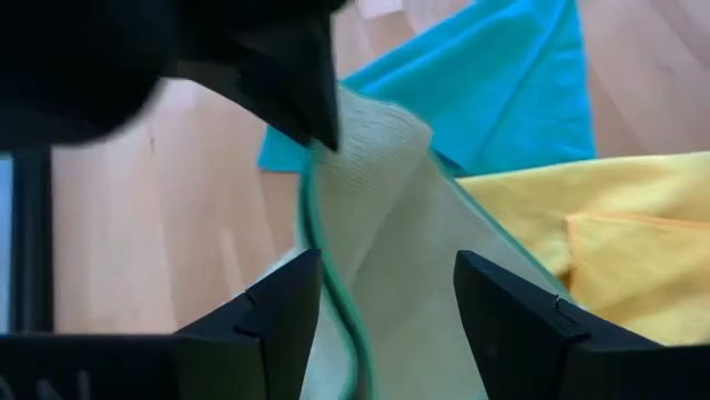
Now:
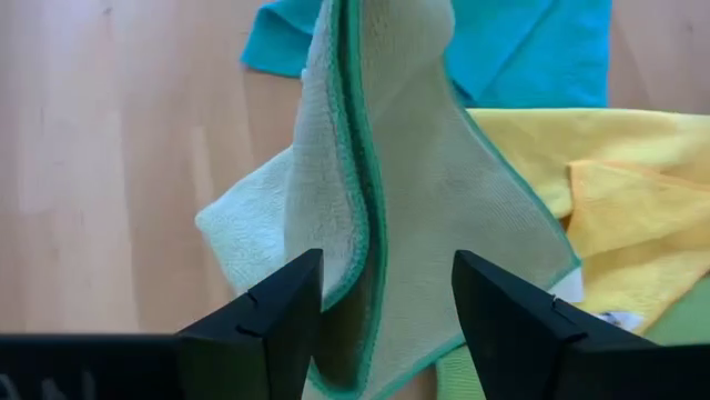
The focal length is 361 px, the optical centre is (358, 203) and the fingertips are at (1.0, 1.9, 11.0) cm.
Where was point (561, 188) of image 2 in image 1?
[559, 243]
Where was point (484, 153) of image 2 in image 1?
[477, 219]
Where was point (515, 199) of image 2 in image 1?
[510, 260]
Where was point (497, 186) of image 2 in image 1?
[493, 249]
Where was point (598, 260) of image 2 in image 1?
[611, 312]
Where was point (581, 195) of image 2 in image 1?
[579, 248]
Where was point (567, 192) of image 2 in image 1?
[565, 247]
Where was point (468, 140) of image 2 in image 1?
[461, 207]
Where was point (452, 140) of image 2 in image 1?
[445, 210]
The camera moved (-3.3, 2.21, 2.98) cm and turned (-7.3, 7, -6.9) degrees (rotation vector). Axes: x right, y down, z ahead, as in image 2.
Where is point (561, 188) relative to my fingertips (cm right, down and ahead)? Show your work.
Match in image 1: (559, 243)
Lens distortion: small
With the camera's turn undone = (559, 243) rotated by (7.3, -7, 6.9) degrees = (500, 216)
Disparity in x = 500 − 561 = -61 px
Pixels from centre = 500 − 358 = 142 px
Depth = (focal length × move right − pixels from centre × move ahead) ÷ disparity = (361 × (-3.3) − 142 × 2.98) ÷ (-61) = (-1191.3 − 423.16) ÷ (-61) = -1614.46 ÷ (-61) = 26.5 cm
Right of the camera ≈ 15.2 cm
Down from the camera ≈ -1.1 cm
Offset = (right, down, depth) − fingertips = (15.2, -1.1, 26.5) − (1.0, 1.9, 11.0) = (14.2, -3.0, 15.5) cm
If I closed now, would that point be between the fingertips? no
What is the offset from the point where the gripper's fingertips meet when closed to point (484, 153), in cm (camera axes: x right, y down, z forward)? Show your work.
Match in image 1: (477, 219)
Lens distortion: small
With the camera's turn undone = (477, 219) rotated by (7.3, -7, 6.9) degrees = (430, 184)
Disparity in x = 430 − 484 = -54 px
Pixels from centre = 430 − 358 = 72 px
Depth = (focal length × move right − pixels from centre × move ahead) ÷ disparity = (361 × (-3.3) − 72 × 2.98) ÷ (-54) = (-1191.3 − 214.56) ÷ (-54) = -1405.86 ÷ (-54) = 26.0 cm
Right of the camera = (x − centre x) × depth ÷ focal length = (484 − 358) × 26.0 ÷ 361 = 9.1 cm
Down from the camera = (y − centre y) × depth ÷ focal length = (153 − 203) × 26.0 ÷ 361 = -3.6 cm
Offset = (right, down, depth) − fingertips = (9.1, -3.6, 26.0) − (1.0, 1.9, 11.0) = (8.1, -5.5, 15.0) cm
If I closed now, would that point be between the fingertips? no
